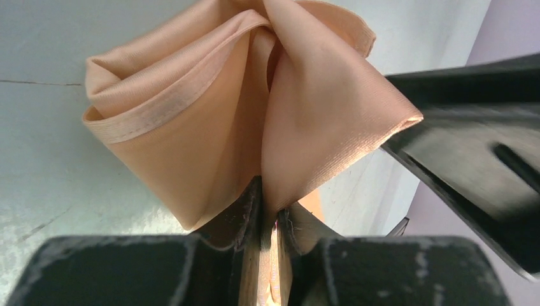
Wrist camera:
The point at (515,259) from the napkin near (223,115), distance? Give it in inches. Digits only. 4.7
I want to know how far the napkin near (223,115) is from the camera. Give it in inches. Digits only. 4.3
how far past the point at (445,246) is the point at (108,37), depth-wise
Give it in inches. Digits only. 2.2
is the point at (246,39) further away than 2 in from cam yes
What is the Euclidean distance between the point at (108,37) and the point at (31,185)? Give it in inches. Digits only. 2.1
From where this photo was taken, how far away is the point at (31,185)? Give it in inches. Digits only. 3.4
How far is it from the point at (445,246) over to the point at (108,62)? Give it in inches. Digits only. 4.0
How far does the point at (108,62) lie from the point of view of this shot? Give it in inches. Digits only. 3.5
